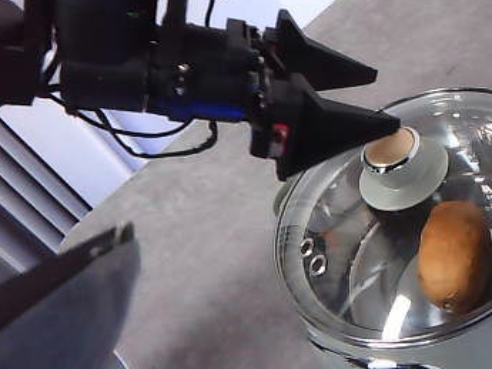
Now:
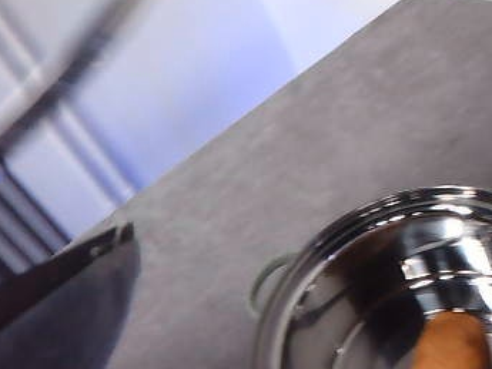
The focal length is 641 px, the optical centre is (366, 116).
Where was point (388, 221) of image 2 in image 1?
hidden
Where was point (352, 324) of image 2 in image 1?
[371, 224]
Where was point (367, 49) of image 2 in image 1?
out of view
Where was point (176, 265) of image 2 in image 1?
[203, 206]
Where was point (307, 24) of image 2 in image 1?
out of view
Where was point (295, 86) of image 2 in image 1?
hidden
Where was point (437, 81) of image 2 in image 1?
[432, 19]
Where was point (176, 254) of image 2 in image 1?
[202, 197]
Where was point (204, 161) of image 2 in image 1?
hidden
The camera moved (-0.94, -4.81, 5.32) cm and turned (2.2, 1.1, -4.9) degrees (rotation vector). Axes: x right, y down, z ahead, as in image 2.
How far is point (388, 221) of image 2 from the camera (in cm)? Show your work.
Same point in image 1: hidden, so can't triangulate
Depth by eye ~ 51.3 cm
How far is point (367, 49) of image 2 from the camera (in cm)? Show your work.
Same point in image 1: out of view, so can't triangulate
Depth by eye ~ 100.3 cm
